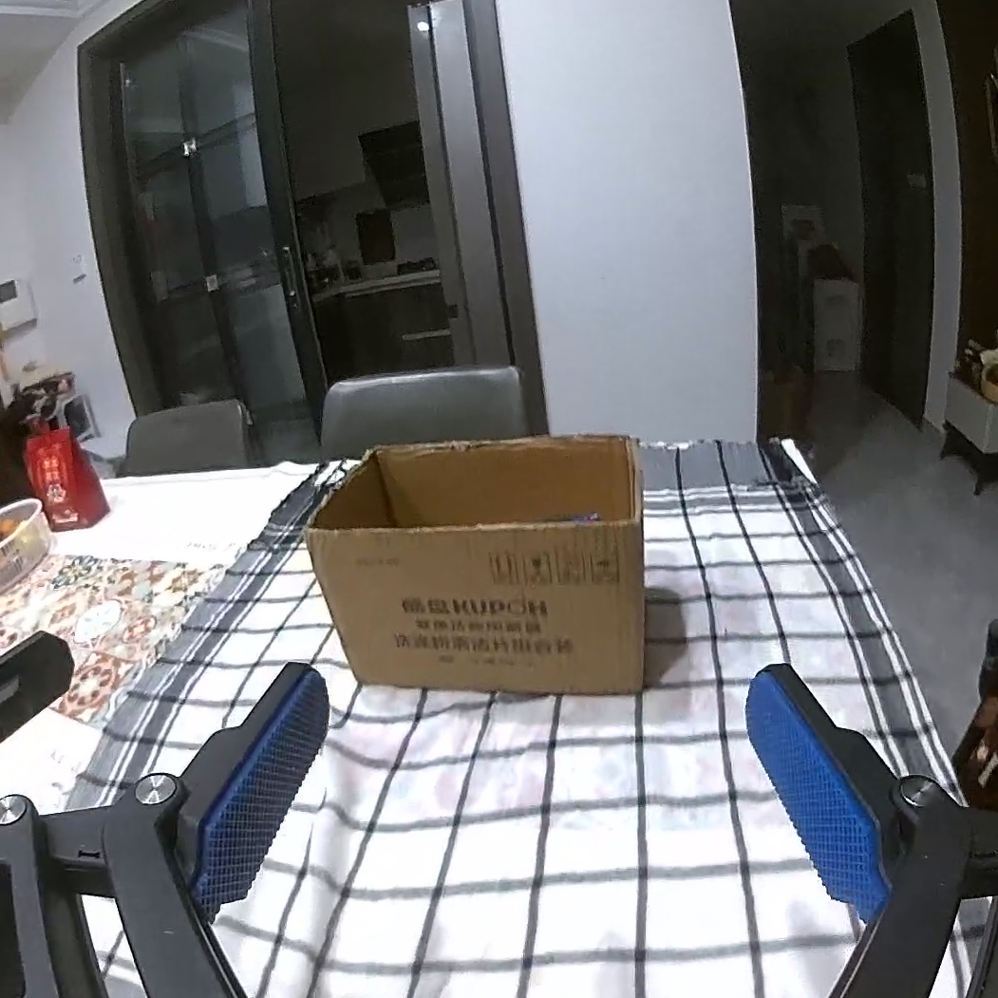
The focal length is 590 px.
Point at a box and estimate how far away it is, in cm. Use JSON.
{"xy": [492, 596], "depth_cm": 38.4}
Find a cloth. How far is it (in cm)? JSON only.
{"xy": [529, 843], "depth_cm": 31.6}
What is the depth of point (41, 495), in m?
0.793
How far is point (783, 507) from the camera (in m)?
0.627
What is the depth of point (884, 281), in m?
2.683
